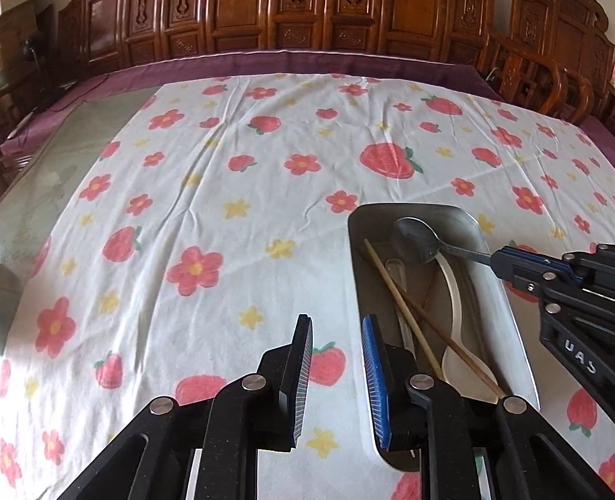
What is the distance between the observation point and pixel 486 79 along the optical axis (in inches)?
36.06

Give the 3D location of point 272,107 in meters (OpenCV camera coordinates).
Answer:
(-0.062, -0.235, 0.469)

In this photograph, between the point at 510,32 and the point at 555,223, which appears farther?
the point at 510,32

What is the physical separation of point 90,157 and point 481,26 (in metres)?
1.404

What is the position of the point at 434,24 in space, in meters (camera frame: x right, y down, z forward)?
(0.485, -0.913, 0.903)

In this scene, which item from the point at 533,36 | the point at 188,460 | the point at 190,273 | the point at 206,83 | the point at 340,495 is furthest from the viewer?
the point at 533,36

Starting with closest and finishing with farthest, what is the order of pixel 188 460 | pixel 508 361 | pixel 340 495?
pixel 188 460 < pixel 340 495 < pixel 508 361

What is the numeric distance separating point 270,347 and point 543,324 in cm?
19.5

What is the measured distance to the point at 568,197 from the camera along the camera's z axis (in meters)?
0.356

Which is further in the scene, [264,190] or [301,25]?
[301,25]

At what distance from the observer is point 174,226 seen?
314mm

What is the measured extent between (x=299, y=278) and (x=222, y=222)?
0.107 meters

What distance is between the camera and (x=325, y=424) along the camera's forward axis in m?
0.199

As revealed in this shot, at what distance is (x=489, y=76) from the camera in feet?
2.943

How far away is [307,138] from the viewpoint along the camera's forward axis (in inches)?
16.24

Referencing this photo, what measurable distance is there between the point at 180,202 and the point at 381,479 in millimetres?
340

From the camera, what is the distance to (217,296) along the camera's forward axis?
264mm

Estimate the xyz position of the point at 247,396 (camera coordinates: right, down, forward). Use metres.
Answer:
(-0.017, 0.040, 0.076)

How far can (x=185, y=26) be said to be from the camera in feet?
3.176

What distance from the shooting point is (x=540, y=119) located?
1.737 feet

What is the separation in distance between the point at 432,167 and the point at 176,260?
335mm

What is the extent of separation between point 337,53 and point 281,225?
3.217 feet

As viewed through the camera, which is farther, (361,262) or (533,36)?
(533,36)
